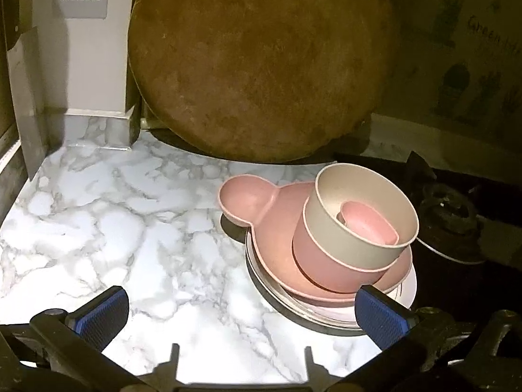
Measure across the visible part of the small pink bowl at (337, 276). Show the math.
True size ≈ 9.0 cm
Edge pixels: (294, 232), (368, 283)
Apparent size = sqrt((368 - 294)^2 + (283 - 232)^2) = 90 px
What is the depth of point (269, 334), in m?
0.324
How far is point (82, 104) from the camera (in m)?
0.479
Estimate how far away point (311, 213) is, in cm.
31.9
